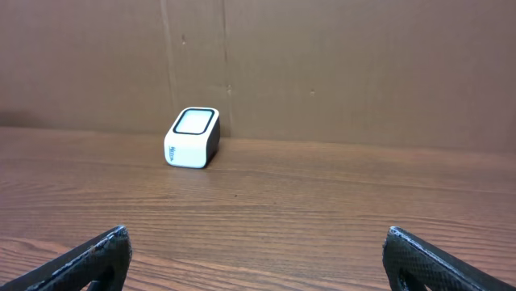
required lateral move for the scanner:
left
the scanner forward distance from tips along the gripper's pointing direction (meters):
0.39
